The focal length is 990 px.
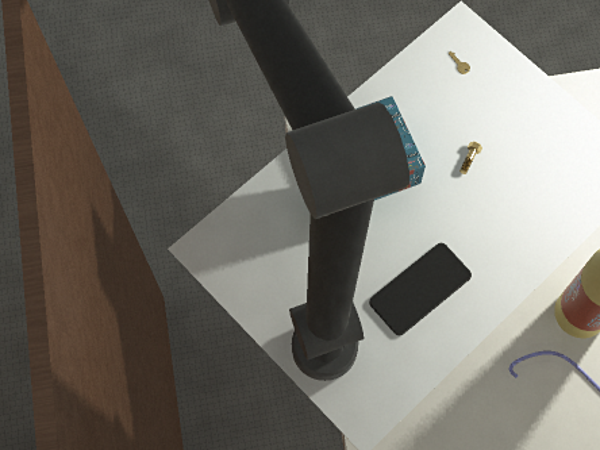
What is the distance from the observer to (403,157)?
29.63 inches

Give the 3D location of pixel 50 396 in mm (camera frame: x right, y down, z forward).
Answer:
(-243, 168, 976)

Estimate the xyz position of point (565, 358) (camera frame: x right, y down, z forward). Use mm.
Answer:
(377, 190, 1400)

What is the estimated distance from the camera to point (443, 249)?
57.35 inches

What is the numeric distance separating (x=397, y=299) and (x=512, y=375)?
0.635 ft

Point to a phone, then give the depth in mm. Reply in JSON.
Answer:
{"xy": [419, 288], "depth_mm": 1435}

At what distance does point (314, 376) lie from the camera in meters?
1.377

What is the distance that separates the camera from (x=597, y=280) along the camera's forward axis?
124.1 cm

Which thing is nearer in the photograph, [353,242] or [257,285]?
[353,242]

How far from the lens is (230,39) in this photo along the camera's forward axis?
2555mm

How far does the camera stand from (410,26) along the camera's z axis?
2567 millimetres

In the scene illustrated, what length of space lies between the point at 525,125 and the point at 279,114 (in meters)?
1.029

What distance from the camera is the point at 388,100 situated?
1.481 metres

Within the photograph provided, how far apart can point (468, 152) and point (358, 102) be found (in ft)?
0.615

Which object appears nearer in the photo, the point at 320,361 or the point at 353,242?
the point at 353,242

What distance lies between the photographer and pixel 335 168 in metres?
0.745

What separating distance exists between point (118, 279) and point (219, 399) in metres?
0.717
